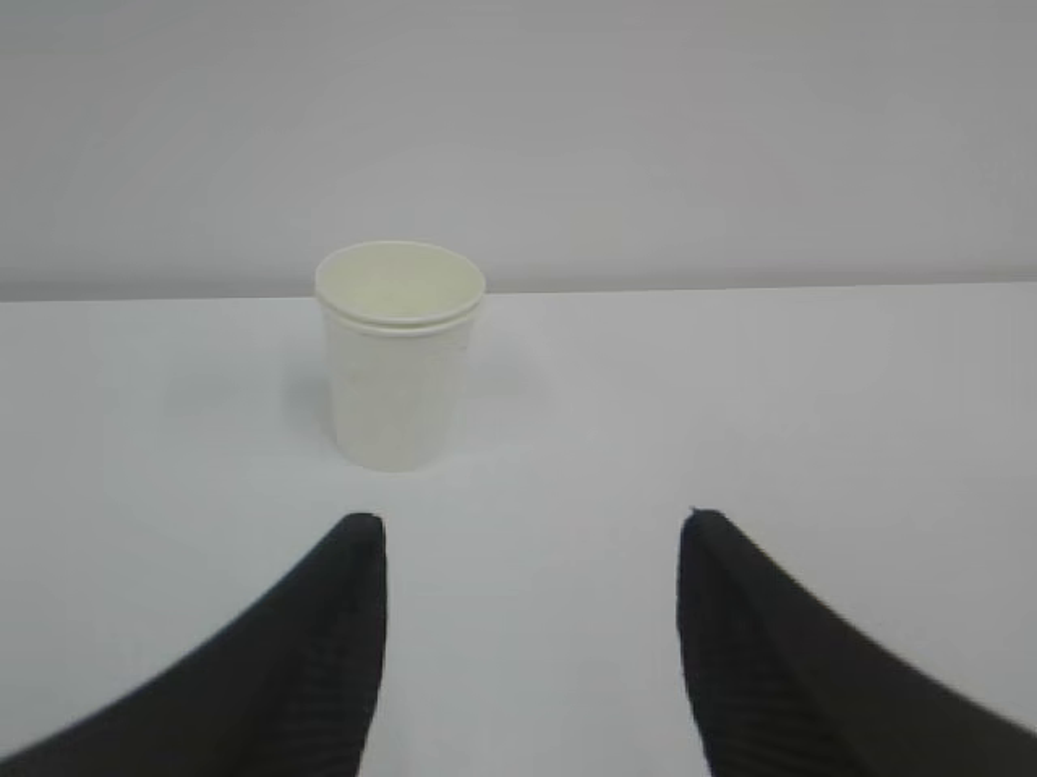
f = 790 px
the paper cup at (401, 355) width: 0.058 m
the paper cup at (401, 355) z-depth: 0.316 m
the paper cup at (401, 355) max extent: 0.104 m
